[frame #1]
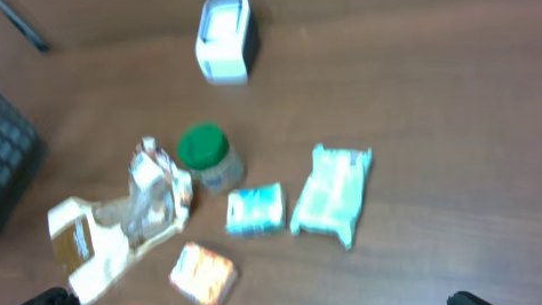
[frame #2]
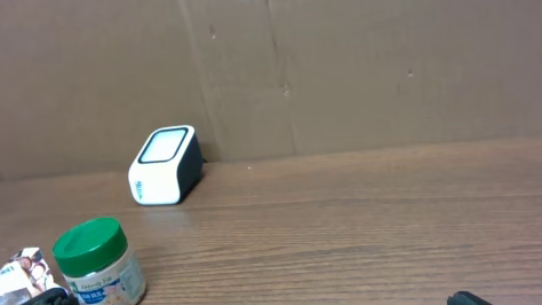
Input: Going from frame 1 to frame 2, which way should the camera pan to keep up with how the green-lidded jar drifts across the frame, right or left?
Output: Left
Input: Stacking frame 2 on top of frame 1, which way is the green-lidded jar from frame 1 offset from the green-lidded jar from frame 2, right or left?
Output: Right
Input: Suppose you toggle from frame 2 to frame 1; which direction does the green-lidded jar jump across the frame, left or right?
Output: Right
